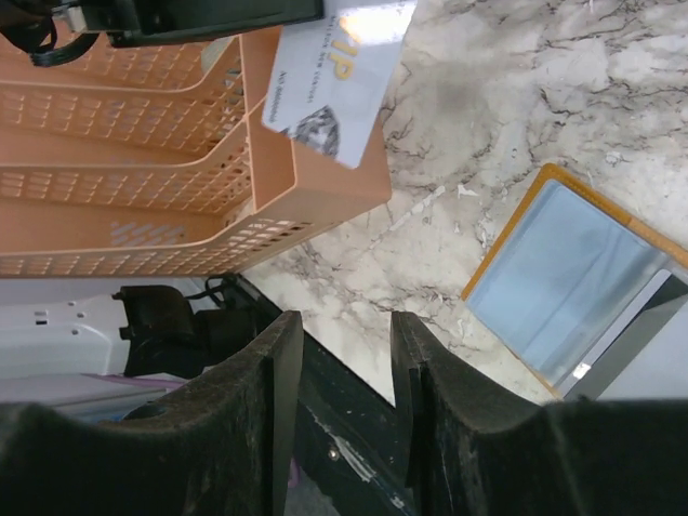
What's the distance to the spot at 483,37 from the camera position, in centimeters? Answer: 30.6 cm
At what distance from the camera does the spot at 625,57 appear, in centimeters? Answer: 23.3 cm
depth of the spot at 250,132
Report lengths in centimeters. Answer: 37.7 cm
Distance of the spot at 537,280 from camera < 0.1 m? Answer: no
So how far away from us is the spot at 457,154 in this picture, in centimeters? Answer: 32.2 cm
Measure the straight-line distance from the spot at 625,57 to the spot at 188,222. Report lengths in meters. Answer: 0.497 m
